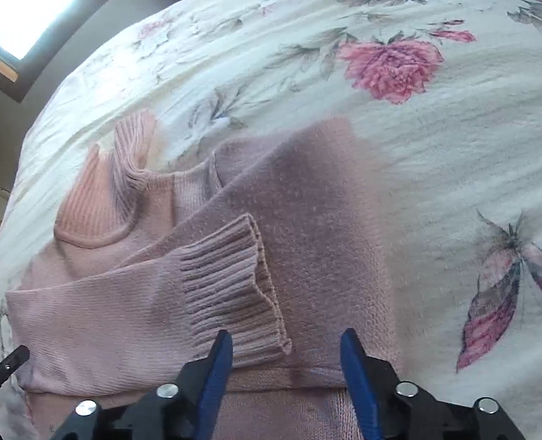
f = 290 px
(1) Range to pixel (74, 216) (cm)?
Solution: About 27.7 cm from the camera.
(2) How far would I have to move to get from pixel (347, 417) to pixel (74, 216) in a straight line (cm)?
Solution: It's about 33.1 cm.
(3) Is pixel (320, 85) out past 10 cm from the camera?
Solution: yes
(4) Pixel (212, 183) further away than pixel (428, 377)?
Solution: yes
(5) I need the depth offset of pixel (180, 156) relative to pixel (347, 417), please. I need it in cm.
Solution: My estimate is 13.8 cm.
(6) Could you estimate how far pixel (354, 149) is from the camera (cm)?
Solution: Around 17.2 cm.
